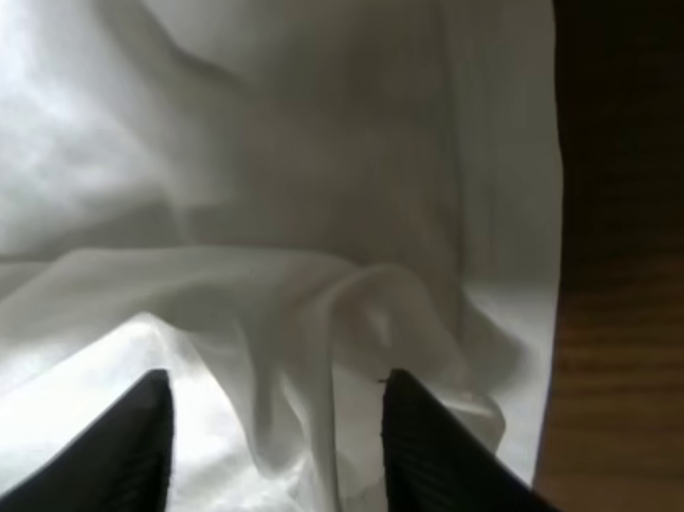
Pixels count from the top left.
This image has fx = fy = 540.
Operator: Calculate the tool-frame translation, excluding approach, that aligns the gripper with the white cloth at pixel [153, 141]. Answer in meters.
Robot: 0.026 left and 0.039 up
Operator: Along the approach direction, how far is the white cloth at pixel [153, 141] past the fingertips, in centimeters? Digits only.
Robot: 3.4
